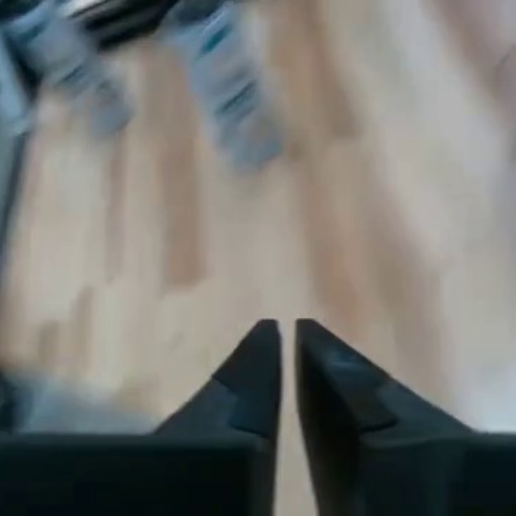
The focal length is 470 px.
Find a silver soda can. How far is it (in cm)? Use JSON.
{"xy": [202, 22], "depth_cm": 32.5}
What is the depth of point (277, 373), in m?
0.079
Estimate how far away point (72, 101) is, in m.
0.506
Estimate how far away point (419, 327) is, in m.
0.326
